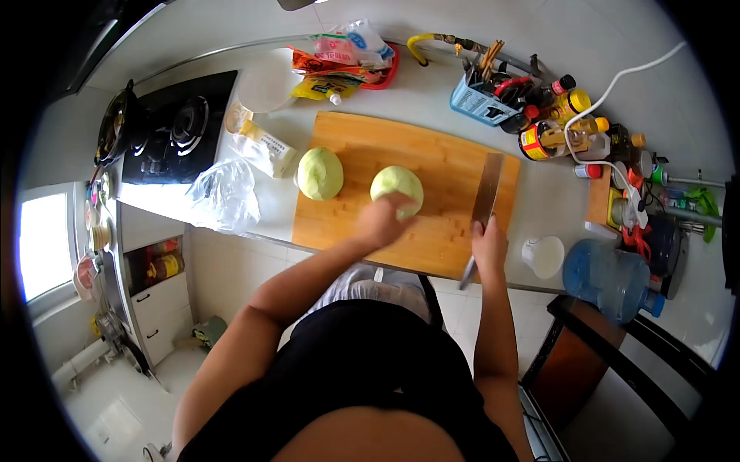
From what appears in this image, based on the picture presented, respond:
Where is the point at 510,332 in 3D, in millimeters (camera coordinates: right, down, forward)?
(239, 179, 363)

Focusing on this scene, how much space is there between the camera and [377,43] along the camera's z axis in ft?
1.353

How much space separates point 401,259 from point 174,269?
1.607 metres

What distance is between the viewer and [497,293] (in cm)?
38.3

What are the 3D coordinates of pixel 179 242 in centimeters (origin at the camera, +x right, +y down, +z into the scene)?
(-152.8, 5.5, 130.4)

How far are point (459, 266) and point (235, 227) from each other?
586 millimetres

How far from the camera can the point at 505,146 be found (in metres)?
0.571

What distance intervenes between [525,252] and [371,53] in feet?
2.117

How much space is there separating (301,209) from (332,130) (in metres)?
0.213

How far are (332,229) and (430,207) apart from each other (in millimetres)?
246

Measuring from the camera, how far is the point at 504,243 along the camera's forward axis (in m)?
0.410

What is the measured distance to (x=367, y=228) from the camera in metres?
0.367

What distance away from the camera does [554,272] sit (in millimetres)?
522

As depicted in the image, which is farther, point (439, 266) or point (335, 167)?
point (439, 266)

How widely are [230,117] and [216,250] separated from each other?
1299mm

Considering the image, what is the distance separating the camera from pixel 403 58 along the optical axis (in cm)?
50.5

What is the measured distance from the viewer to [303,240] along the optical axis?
22.96 inches

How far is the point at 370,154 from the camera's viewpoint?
543 millimetres

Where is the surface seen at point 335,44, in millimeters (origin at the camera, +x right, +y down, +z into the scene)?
(-104, -441, 405)

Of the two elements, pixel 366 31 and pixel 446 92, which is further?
pixel 446 92
